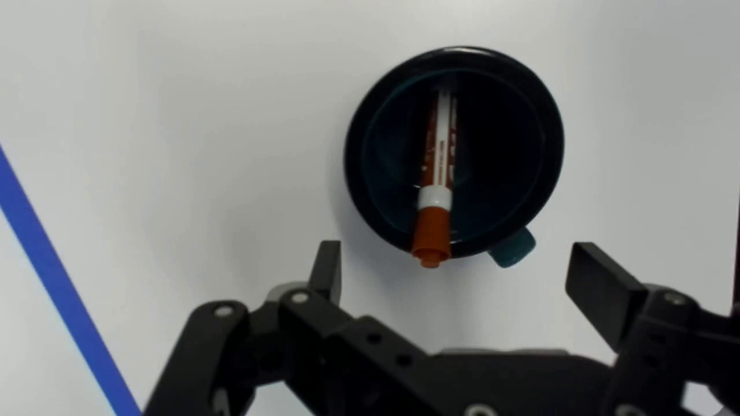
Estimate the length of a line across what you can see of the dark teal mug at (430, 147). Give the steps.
Real span ≈ 10.3 cm
Edges: (347, 134), (560, 168)
Apparent span = √((560 − 347)² + (168 − 134)²) = 216 px
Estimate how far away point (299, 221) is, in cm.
30.6
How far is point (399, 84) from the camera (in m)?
0.187
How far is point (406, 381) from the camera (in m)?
0.078
